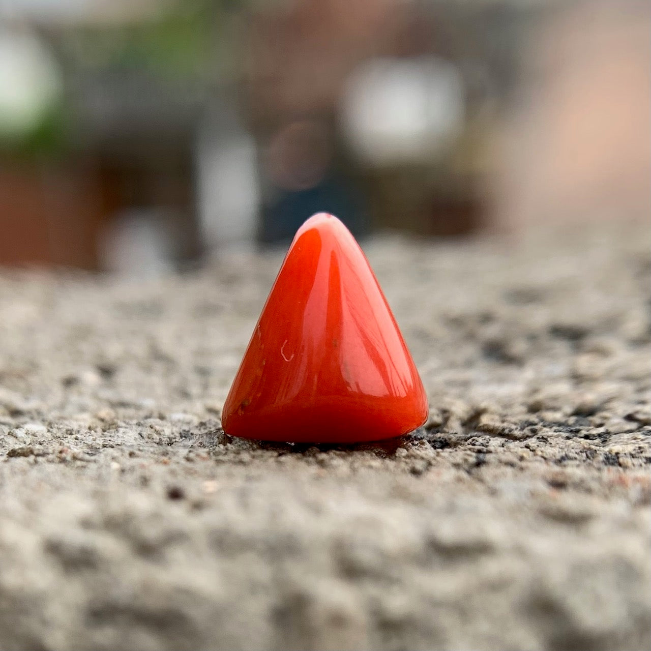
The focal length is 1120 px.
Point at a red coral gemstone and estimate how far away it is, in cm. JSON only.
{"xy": [325, 351], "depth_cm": 6.1}
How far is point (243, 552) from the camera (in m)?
0.049
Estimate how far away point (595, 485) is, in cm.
5.4
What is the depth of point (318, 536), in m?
0.049
